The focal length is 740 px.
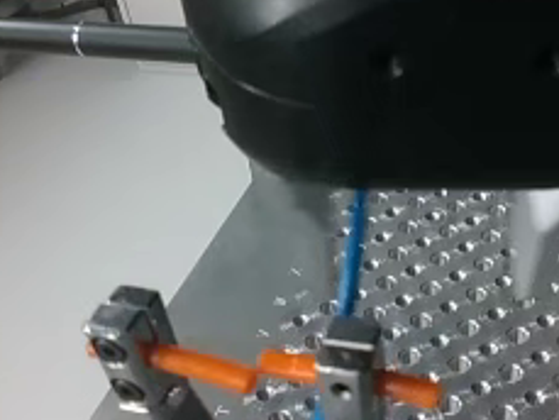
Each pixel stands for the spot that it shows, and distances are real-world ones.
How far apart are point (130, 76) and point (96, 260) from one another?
0.740 meters

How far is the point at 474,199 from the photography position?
36.5 centimetres

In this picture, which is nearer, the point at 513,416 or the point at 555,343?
the point at 513,416

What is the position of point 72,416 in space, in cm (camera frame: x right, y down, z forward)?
(-32.7, 32.9, 122.2)

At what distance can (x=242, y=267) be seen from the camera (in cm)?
34.9

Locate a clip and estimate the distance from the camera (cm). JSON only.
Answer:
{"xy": [350, 352], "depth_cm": 7.4}

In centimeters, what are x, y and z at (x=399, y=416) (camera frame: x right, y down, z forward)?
(4.4, 7.6, 26.7)

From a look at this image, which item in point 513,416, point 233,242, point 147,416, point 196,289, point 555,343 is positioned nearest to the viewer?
point 147,416

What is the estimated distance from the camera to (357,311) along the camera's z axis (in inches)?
12.36

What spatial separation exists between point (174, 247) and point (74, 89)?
77.7cm

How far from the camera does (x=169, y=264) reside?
1.464 metres

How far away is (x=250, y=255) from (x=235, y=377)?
0.897 ft

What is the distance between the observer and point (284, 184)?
39.7cm

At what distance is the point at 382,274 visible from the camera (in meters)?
0.330

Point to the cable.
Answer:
[350, 255]

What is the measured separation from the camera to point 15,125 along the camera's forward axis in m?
1.968

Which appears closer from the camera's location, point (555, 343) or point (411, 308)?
point (555, 343)

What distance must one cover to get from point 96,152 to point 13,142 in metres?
0.235

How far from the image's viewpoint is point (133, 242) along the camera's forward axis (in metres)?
1.534
